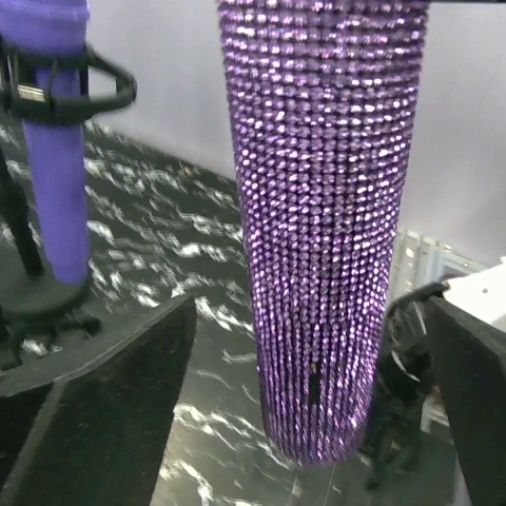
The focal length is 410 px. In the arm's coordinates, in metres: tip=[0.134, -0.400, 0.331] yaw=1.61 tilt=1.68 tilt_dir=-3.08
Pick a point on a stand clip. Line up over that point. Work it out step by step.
Stand clip: pixel (65, 109)
Where the gripper would land: below the image
Offset right in the image ~ -0.138 m
Offset up in the image ~ 0.129 m
Image right, in the arm's axes = (cos(yaw), sin(yaw)) = (cos(1.61), sin(1.61)) = (-0.039, 0.999)
Image up, in the arm's axes = (-sin(yaw), cos(yaw)) = (-0.999, -0.039)
Move = offset right * image right + offset up * image up = -0.138 * (-0.039, 0.999) + 0.129 * (-0.999, -0.039) = (-0.123, -0.143) m
Target = tip + move = (0.134, -0.400) + (-0.123, -0.143) = (0.011, -0.543) m
Length of the move = sqrt((-0.123)**2 + (-0.143)**2) = 0.189 m
Lined up to begin with (within 0.02 m)? 0.189 >= 0.02, so no
